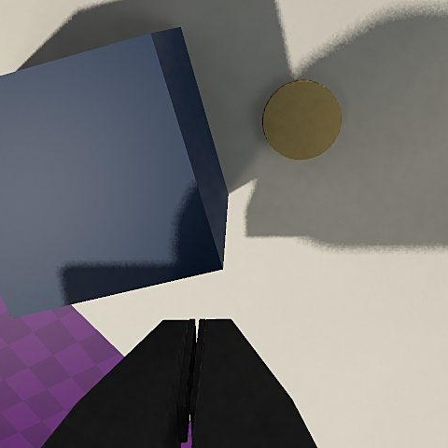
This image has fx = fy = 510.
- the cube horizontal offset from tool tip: 2.1 centimeters to the left
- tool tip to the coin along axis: 4.2 centimeters
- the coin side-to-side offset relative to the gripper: 3.0 centimeters to the right
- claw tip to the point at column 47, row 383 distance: 9.3 centimeters
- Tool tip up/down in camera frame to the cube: up
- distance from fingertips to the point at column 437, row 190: 8.9 centimeters
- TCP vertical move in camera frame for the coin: up
